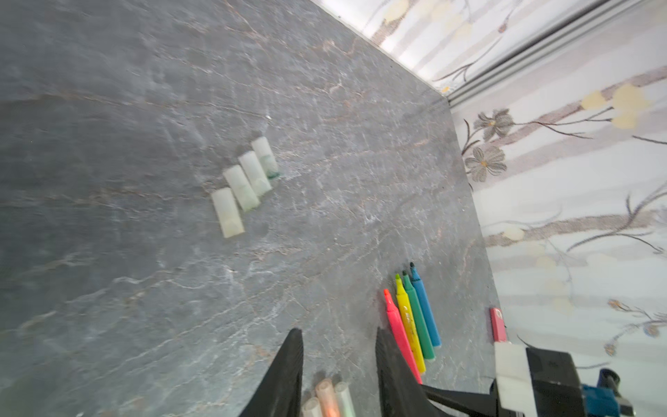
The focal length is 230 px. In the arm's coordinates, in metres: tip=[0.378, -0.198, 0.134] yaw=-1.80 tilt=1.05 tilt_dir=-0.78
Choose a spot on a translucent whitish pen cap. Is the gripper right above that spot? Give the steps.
Translucent whitish pen cap: at (260, 144)
Going straight down, the gripper lands at: (230, 322)
Error right in the image ~ 0.000 m
Error up in the image ~ 0.143 m
Image right, in the arm's axes = (cos(yaw), sin(yaw)) = (cos(-1.80), sin(-1.80)) = (-0.227, -0.974)
Image up, in the arm's axes = (-sin(yaw), cos(yaw)) = (0.974, -0.227)
Move = error right * image right + error up * image up = 0.000 * (-0.227, -0.974) + 0.143 * (0.974, -0.227) = (0.139, -0.032) m
Goal = tip + move = (0.378, -0.198) + (0.139, -0.032) = (0.517, -0.230) m
Length of the move = sqrt(0.139**2 + (-0.032)**2) = 0.143 m
Lined up (within 0.02 m)? 0.143 >= 0.02, so no
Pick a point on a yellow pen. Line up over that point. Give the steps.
Yellow pen: at (401, 296)
Going straight down, the gripper lands at: (230, 322)
Error right in the image ~ 0.212 m
Error up in the image ~ 0.019 m
Image right, in the arm's axes = (cos(yaw), sin(yaw)) = (cos(-1.80), sin(-1.80)) = (-0.227, -0.974)
Image up, in the arm's axes = (-sin(yaw), cos(yaw)) = (0.974, -0.227)
Move = error right * image right + error up * image up = 0.212 * (-0.227, -0.974) + 0.019 * (0.974, -0.227) = (-0.030, -0.211) m
Goal = tip + move = (0.378, -0.198) + (-0.030, -0.211) = (0.348, -0.409) m
Length of the move = sqrt((-0.030)**2 + (-0.211)**2) = 0.213 m
Lined up to begin with (within 0.02 m)? 0.213 >= 0.02, so no
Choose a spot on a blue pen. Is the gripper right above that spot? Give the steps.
Blue pen: at (415, 280)
Going straight down, the gripper lands at: (230, 322)
Error right in the image ~ 0.252 m
Error up in the image ~ 0.040 m
Image right, in the arm's axes = (cos(yaw), sin(yaw)) = (cos(-1.80), sin(-1.80)) = (-0.227, -0.974)
Image up, in the arm's axes = (-sin(yaw), cos(yaw)) = (0.974, -0.227)
Move = error right * image right + error up * image up = 0.252 * (-0.227, -0.974) + 0.040 * (0.974, -0.227) = (-0.018, -0.255) m
Goal = tip + move = (0.378, -0.198) + (-0.018, -0.255) = (0.360, -0.453) m
Length of the move = sqrt((-0.018)**2 + (-0.255)**2) = 0.256 m
Lined up (within 0.02 m)? 0.256 >= 0.02, so no
